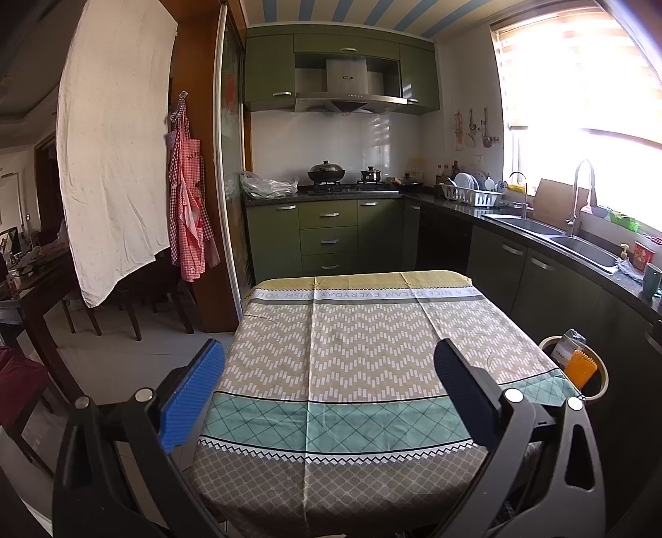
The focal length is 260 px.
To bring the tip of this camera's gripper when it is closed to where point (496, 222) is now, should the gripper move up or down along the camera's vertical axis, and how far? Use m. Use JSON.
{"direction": "up", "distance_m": 0.271}

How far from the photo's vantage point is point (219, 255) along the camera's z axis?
54.13 inches

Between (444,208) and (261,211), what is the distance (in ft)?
4.247

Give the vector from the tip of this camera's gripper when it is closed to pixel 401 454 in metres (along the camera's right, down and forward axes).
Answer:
(0.087, 0.183, 0.107)

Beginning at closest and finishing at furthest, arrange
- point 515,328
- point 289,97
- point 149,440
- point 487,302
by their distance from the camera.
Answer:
point 149,440
point 515,328
point 487,302
point 289,97

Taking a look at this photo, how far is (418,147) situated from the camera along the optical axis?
2306 mm

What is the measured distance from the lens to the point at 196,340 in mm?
1477

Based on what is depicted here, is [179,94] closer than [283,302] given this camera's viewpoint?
No

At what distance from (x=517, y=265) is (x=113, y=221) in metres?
1.642

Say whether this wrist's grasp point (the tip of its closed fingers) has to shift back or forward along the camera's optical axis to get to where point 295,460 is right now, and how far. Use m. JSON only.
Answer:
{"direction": "forward", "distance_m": 0.107}

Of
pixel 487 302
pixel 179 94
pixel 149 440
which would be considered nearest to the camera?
pixel 149 440

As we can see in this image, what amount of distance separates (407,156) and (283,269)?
1.661 meters

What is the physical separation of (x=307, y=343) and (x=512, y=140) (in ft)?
6.306

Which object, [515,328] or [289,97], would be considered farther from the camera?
[289,97]

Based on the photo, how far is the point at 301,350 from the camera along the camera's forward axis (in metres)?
0.431

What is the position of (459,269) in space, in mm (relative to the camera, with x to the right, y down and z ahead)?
(754, -8, 1340)

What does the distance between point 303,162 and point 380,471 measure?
2370mm

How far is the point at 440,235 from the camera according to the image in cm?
149.9

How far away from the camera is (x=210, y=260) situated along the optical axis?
1367 millimetres

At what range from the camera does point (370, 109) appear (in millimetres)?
1993

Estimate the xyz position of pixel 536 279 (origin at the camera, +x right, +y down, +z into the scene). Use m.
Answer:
(0.835, 0.036, 0.775)

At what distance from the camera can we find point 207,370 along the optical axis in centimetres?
9.2

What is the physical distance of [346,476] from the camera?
0.216 metres

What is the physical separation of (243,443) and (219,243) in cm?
125.7

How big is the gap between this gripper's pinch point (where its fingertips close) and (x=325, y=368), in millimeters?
284

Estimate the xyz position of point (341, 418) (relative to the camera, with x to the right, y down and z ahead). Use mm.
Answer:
(17, 195, 297)

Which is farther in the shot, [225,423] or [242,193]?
[242,193]
